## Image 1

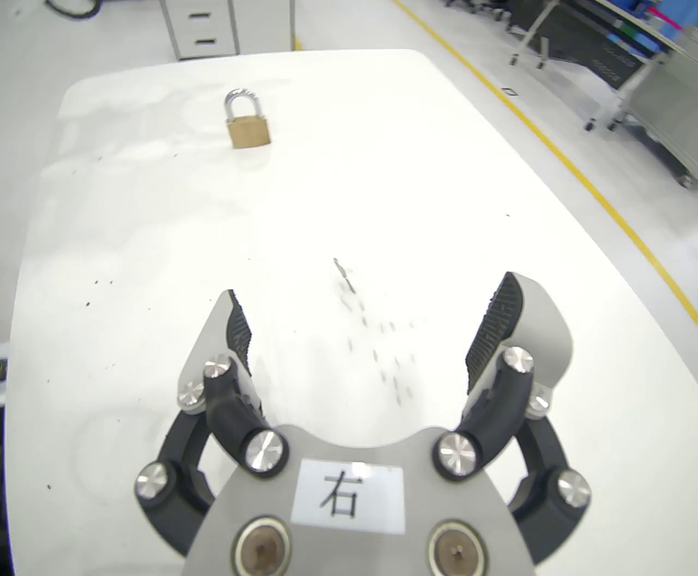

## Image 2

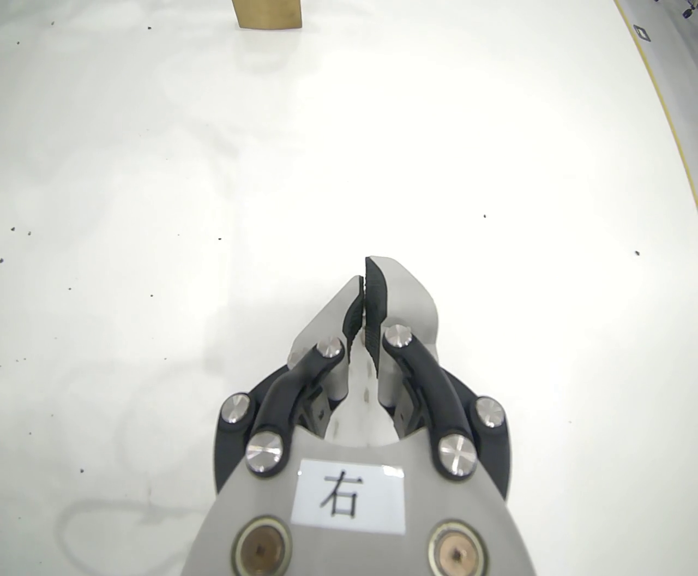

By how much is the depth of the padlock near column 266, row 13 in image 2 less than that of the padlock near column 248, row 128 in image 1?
5.3 in

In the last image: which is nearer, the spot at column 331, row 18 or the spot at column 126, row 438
the spot at column 126, row 438

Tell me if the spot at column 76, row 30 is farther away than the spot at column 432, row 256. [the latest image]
yes

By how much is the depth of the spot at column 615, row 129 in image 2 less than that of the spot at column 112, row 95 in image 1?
7.6 in

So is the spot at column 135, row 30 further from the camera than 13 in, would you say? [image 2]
no

